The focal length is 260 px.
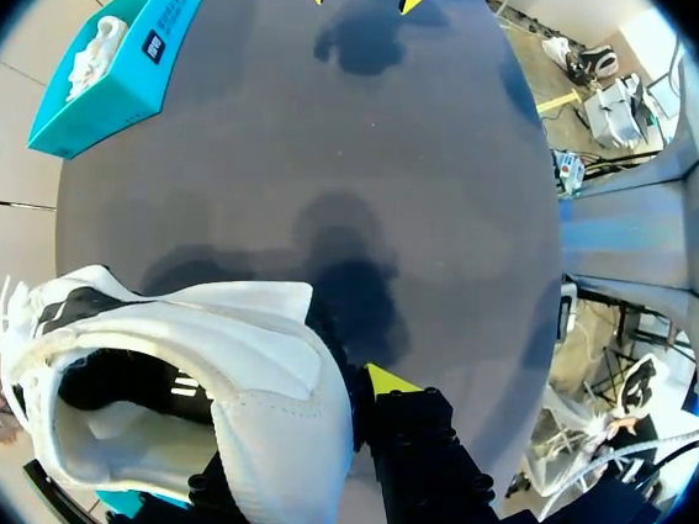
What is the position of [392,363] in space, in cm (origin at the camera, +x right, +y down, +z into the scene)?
(5.7, 13.1, 31.8)

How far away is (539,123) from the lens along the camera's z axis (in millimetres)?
318

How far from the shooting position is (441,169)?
1.026ft

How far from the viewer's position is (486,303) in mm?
322

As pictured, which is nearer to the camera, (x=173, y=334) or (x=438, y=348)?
(x=173, y=334)

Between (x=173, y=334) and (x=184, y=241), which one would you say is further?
(x=184, y=241)

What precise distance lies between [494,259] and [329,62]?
36.8 centimetres

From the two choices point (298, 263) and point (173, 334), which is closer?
point (173, 334)

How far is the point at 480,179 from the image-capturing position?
12.43 inches

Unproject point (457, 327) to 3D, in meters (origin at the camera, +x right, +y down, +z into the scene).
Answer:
(0.146, 0.087, 0.321)

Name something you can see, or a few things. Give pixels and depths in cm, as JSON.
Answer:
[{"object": "white shoe", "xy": [197, 372], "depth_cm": 5.7}]

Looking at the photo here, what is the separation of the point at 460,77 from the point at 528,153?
0.530ft

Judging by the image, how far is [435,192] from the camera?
313 mm

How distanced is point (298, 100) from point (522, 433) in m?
0.68

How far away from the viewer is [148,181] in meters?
0.29

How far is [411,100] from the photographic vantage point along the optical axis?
0.31 metres

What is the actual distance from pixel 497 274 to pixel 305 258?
26.0 cm

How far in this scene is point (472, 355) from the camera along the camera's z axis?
0.32 metres
